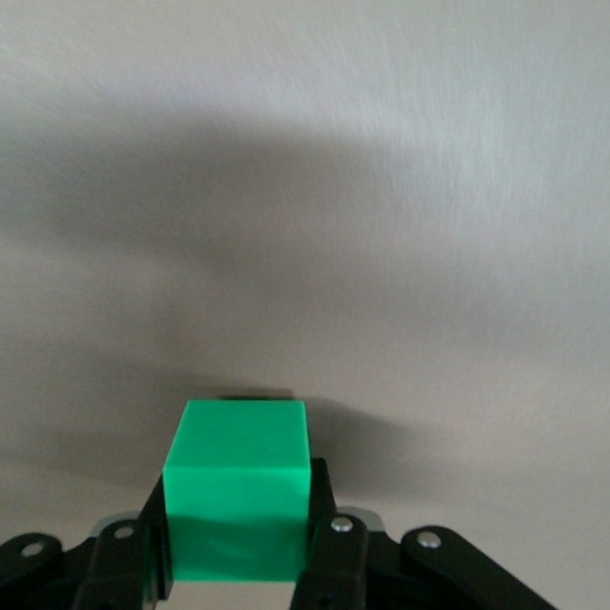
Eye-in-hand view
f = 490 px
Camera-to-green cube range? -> Estimated at 12.0 cm.
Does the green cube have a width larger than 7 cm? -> No.
